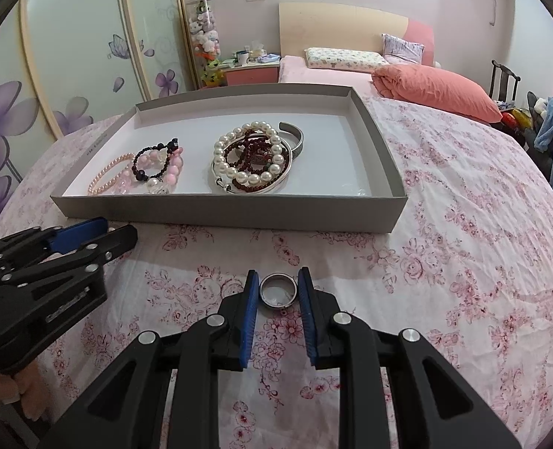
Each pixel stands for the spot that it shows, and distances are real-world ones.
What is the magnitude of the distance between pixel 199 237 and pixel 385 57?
2.121 meters

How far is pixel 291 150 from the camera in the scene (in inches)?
7.23

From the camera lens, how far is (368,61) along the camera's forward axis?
1273 millimetres

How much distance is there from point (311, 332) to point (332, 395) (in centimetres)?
5.0

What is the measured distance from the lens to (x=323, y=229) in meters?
0.144

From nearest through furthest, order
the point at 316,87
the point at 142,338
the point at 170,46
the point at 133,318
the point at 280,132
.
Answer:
the point at 142,338 → the point at 133,318 → the point at 280,132 → the point at 316,87 → the point at 170,46

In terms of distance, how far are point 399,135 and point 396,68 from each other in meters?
1.055

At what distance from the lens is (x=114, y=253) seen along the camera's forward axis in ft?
0.396

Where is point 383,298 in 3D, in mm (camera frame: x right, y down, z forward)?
(62, 43, 118)

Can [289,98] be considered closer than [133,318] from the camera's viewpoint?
No

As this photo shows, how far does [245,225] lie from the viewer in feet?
0.486

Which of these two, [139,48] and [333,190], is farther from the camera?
[139,48]

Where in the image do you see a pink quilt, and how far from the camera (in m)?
(434, 86), 0.739 m

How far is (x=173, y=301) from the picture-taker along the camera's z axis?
0.124 m

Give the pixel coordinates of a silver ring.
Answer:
(279, 290)

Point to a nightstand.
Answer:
(249, 71)

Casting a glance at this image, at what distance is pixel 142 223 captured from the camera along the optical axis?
0.164 m

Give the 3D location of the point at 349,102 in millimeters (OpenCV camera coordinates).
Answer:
(92, -154, 247)

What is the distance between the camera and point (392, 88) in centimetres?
89.6

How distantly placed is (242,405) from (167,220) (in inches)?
5.18

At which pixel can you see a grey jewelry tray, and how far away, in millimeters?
(220, 210), 138 millimeters
